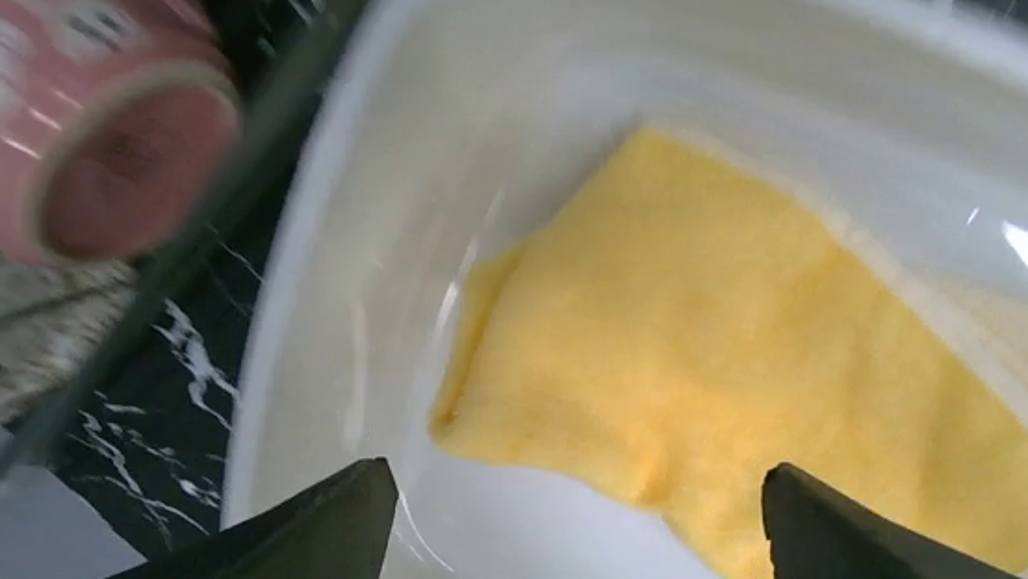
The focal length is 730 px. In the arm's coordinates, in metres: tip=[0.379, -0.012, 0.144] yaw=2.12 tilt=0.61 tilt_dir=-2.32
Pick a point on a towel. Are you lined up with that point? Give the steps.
Towel: pixel (685, 338)
Spot straight below the gripper: (628, 371)
Error right in the picture ≈ 0.018 m
Error up in the picture ≈ 0.012 m
Picture right, in the arm's axes = (cos(yaw), sin(yaw)) = (cos(2.12), sin(2.12)) = (-0.522, 0.853)
Picture up, in the arm's axes = (-sin(yaw), cos(yaw)) = (-0.853, -0.522)
Move = error right × picture right + error up × picture up = 0.018 × (-0.522, 0.853) + 0.012 × (-0.853, -0.522) = (-0.020, 0.009) m
Target = tip + move = (0.379, -0.012) + (-0.020, 0.009) = (0.359, -0.003) m
Length of the move = √((-0.020)² + 0.009²) = 0.022 m
Lined up (within 0.02 m)? 0.022 ≥ 0.02, so no
